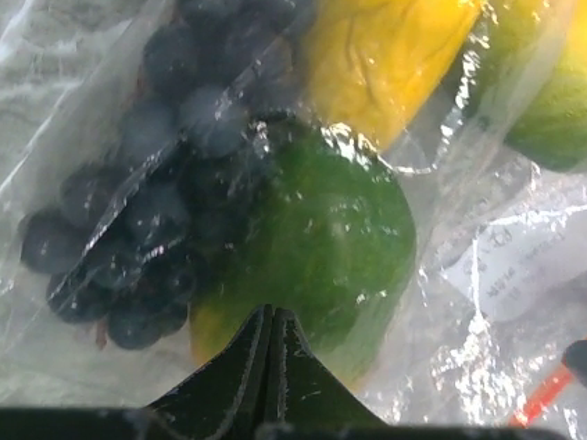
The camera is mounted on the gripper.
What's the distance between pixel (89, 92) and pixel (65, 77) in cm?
0.8
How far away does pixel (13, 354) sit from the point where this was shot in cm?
18.9
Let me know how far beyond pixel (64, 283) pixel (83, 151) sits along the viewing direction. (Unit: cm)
2.2
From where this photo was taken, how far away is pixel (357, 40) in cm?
15.4
